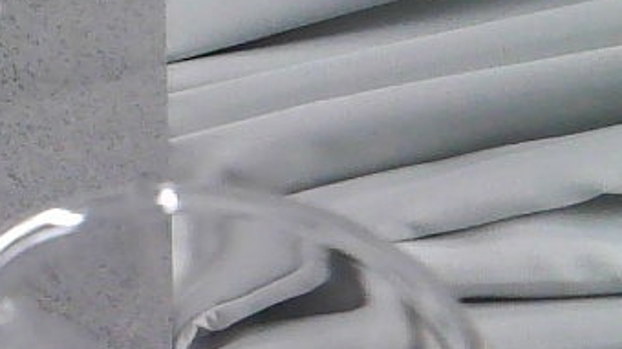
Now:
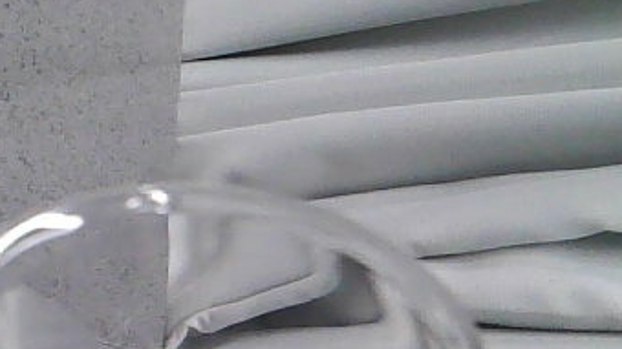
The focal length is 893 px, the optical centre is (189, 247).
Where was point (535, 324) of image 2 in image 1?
[541, 293]
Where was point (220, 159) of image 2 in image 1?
[214, 157]
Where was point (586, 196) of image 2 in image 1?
[581, 161]
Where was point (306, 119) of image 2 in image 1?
[296, 108]
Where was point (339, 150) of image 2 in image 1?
[331, 137]
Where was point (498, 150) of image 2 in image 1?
[490, 122]
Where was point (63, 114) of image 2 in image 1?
[49, 126]
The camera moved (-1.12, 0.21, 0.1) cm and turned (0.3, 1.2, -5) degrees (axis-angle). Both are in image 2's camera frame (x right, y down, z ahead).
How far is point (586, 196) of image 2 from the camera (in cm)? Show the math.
In image 1: (581, 161)
Lens distortion: small
With the camera's turn undone = (581, 161) rotated by (-0.3, -1.2, 5) degrees = (564, 200)
Parallax in x = 564 − 586 = -22 px
Pixels from centre = 564 − 189 = 375 px
Depth = (focal length × move right − pixels from centre × move ahead) / parallax = (893 × (-1.12) − 375 × 0.1) / (-22) = (-1000.16 − 37.5) / (-22) = -1037.66 / (-22) = 47.2 cm
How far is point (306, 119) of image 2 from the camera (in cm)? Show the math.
In image 1: (296, 108)
Lens distortion: small
With the camera's turn undone = (296, 108) rotated by (-0.3, -1.2, 5) degrees = (288, 122)
Parallax in x = 288 − 306 = -18 px
Pixels from centre = 288 − 189 = 99 px
Depth = (focal length × move right − pixels from centre × move ahead) / parallax = (893 × (-1.12) − 99 × 0.1) / (-18) = (-1000.16 − 9.9) / (-18) = -1010.06 / (-18) = 56.1 cm
